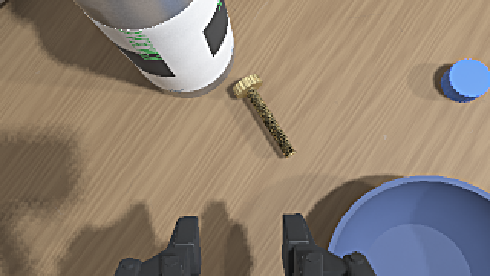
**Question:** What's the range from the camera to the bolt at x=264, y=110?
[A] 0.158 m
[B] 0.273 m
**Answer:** B

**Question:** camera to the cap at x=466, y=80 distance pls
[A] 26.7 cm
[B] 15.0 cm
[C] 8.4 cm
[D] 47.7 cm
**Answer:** A

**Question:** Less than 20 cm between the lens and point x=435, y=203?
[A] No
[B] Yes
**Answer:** A

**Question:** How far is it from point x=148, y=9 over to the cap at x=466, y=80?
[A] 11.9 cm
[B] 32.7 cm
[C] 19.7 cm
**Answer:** C

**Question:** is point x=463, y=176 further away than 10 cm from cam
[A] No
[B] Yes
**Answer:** B

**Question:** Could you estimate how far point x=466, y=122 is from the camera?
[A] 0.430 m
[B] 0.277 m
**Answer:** B

